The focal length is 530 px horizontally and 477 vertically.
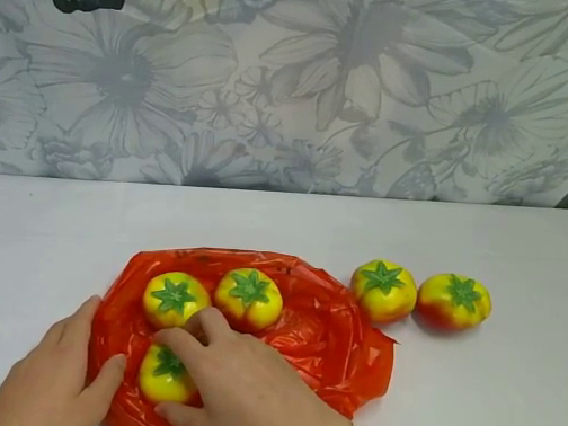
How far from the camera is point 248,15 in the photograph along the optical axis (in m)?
0.537

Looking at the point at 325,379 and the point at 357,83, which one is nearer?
the point at 325,379

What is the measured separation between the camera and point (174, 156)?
2.160 feet

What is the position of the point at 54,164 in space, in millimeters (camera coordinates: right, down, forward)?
(-298, -70, 658)

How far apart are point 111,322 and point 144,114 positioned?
0.888ft

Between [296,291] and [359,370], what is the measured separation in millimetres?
120

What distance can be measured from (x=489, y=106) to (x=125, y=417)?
0.514 metres

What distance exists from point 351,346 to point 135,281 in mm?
224

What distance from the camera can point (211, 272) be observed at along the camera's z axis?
577 millimetres

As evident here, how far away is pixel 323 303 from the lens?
56.7cm

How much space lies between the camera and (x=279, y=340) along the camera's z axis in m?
0.555

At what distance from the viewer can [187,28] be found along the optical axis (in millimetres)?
529

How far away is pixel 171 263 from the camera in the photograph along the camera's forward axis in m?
0.568

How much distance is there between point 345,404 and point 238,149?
0.371 metres

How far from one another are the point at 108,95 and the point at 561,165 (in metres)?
0.573

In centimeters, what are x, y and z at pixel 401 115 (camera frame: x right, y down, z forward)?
(13.1, -12.2, 62.0)

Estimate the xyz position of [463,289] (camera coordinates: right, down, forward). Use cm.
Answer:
(18.4, 8.9, 57.2)

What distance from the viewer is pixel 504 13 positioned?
1.703 ft

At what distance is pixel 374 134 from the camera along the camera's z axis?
64.9 cm
